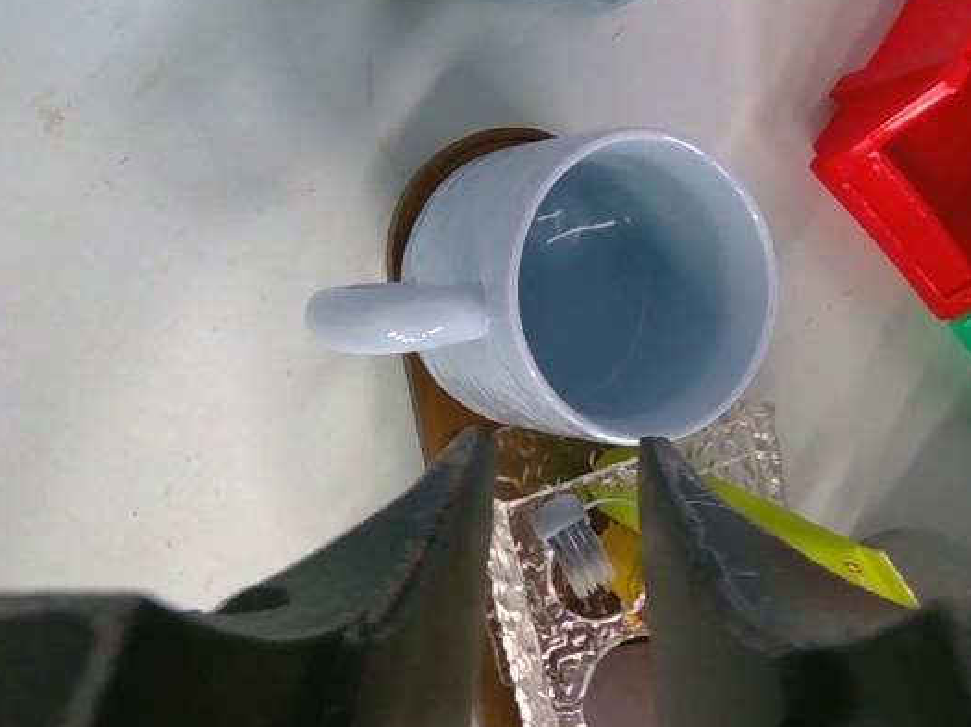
> Measured only along the gripper's pointing direction, how far away from the fingertips is the light blue mug?
A: 20.9 cm B: 9.0 cm C: 13.7 cm D: 5.9 cm
C
> State the lateral offset of the light blue mug with respect to the gripper tips.
right 0.5 cm
